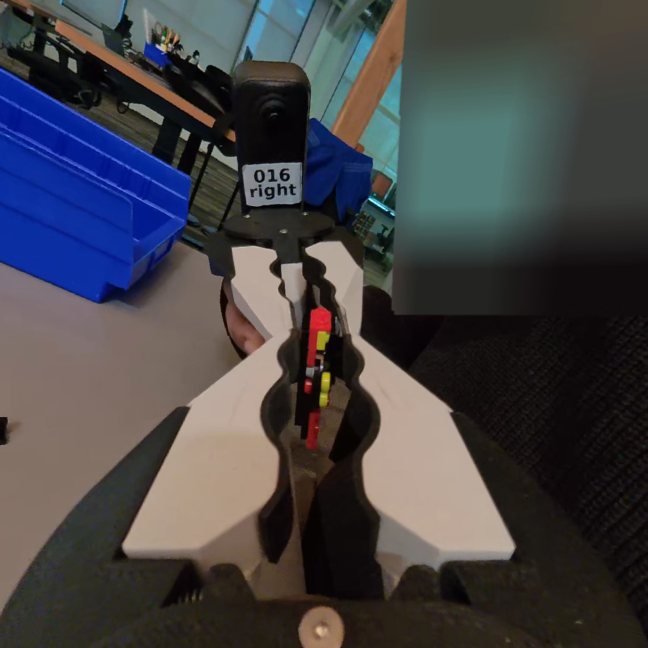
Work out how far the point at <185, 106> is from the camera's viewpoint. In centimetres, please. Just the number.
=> 146.8
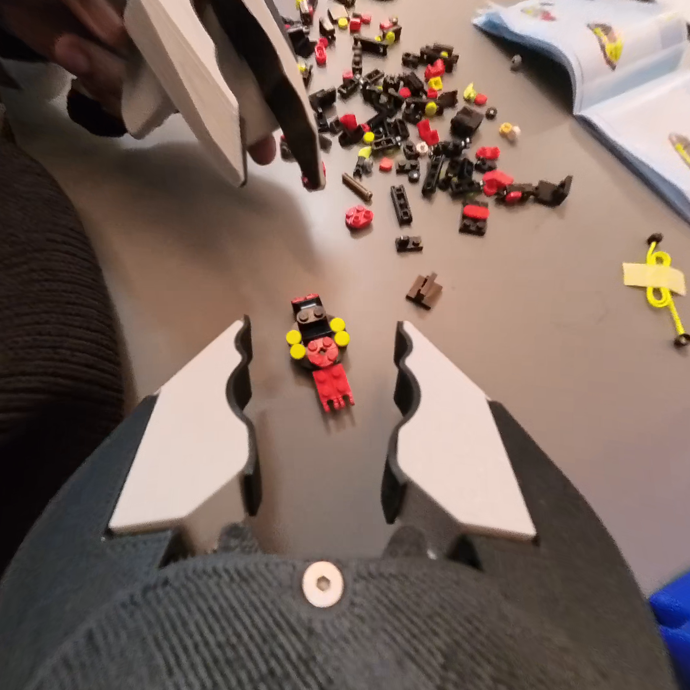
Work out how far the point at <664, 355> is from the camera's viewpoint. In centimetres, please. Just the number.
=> 19.7
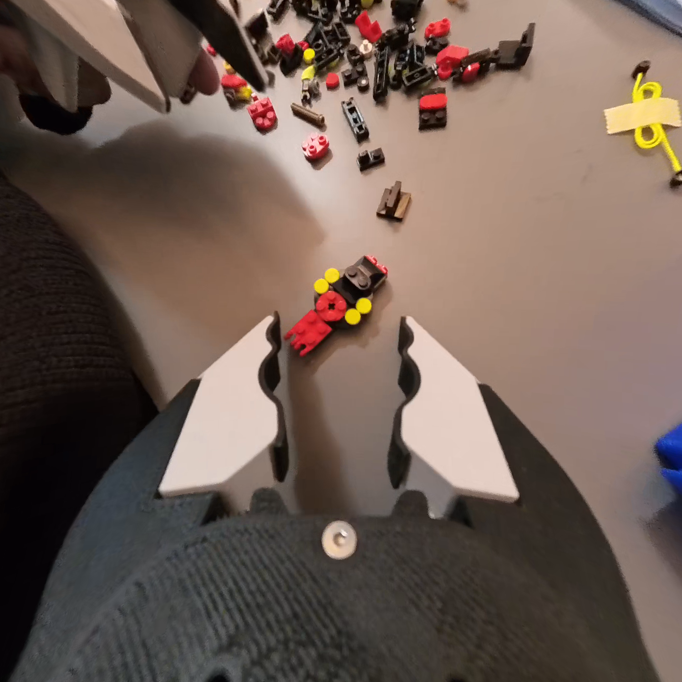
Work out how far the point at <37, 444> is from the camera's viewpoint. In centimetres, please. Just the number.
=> 12.1
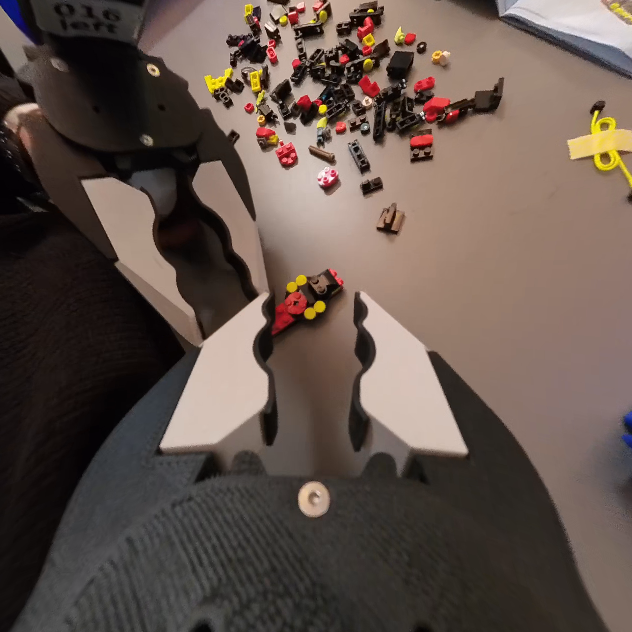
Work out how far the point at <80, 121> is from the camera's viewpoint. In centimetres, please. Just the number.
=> 12.5
